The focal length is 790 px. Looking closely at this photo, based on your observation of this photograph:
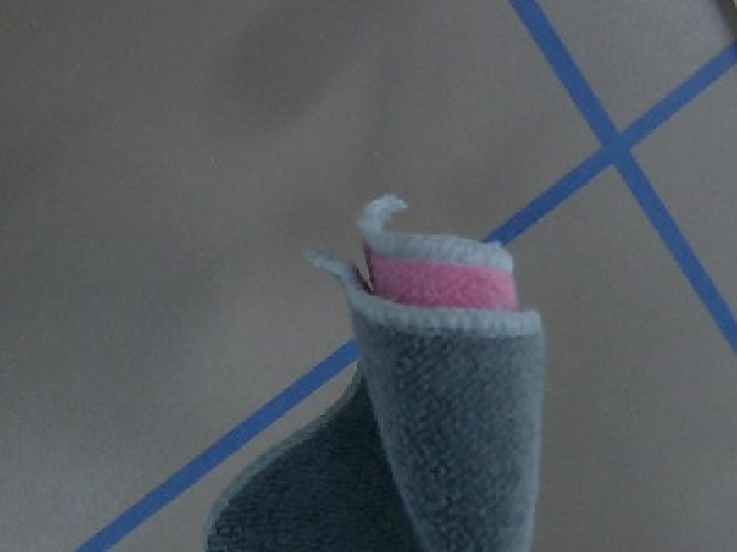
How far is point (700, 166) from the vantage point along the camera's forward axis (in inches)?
14.66

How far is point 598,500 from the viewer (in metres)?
0.431

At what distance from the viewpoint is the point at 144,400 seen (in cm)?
36.3

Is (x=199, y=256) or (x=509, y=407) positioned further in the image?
(x=199, y=256)

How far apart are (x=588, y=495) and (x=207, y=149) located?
10.70 inches

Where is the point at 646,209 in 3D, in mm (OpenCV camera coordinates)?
(136, -33, 375)

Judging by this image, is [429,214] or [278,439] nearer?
[429,214]

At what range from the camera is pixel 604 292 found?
0.387m

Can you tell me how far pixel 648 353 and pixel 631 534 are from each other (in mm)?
112

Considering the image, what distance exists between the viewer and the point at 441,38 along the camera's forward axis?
1.082ft

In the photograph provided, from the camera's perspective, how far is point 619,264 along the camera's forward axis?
383mm

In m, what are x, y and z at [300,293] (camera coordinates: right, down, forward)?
(-0.030, 0.008, 0.358)

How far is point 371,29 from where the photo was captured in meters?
0.323

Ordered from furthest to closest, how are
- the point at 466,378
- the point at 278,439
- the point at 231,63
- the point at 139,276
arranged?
1. the point at 278,439
2. the point at 139,276
3. the point at 231,63
4. the point at 466,378

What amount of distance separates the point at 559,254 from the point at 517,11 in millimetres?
117

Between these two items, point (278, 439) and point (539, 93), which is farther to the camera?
point (278, 439)

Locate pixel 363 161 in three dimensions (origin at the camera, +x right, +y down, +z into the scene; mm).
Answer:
(-2, -50, 342)

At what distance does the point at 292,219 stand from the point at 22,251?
108 mm

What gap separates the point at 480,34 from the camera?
0.332m

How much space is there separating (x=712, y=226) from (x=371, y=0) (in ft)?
0.669

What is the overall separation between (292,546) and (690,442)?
329mm

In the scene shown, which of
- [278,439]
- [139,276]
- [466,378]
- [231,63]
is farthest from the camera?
[278,439]

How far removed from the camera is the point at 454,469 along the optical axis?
0.139m
